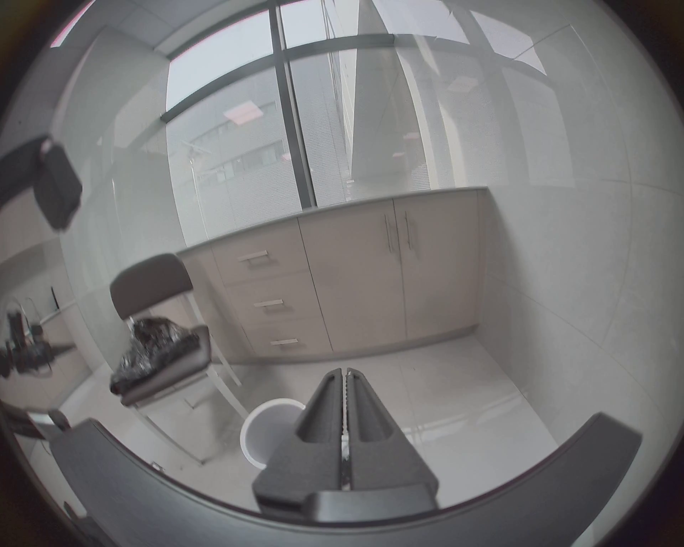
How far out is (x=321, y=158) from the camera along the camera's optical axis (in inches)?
40.35

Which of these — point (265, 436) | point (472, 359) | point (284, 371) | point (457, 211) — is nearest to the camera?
point (265, 436)

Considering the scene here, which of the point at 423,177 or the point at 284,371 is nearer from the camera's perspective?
the point at 284,371

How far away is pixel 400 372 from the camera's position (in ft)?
2.66

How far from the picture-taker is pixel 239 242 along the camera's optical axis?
0.72 m

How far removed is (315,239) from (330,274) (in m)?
0.16

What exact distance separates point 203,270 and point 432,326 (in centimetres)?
116.2

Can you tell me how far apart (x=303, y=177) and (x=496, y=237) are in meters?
1.05

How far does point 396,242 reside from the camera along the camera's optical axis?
70.6 centimetres

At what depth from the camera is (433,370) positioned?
2.519 ft

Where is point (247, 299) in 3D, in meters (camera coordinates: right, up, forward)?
(-0.458, -0.121, 0.820)

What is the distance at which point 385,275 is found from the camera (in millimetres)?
755

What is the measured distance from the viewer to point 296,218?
2.258 ft

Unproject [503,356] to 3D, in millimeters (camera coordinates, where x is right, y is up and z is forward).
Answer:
(739, -377, 632)

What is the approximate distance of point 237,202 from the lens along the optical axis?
3.670 ft

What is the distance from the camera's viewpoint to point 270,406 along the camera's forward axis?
0.50 metres

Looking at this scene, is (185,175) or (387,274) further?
(185,175)

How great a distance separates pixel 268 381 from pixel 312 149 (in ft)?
4.54

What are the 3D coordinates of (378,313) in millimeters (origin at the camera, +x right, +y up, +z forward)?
(165, -179, 820)

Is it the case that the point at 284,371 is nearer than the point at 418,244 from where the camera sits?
No

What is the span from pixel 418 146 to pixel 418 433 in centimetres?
154.6

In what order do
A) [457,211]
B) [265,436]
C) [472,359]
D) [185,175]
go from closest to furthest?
[265,436], [457,211], [472,359], [185,175]

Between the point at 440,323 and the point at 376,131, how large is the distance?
121.0 centimetres
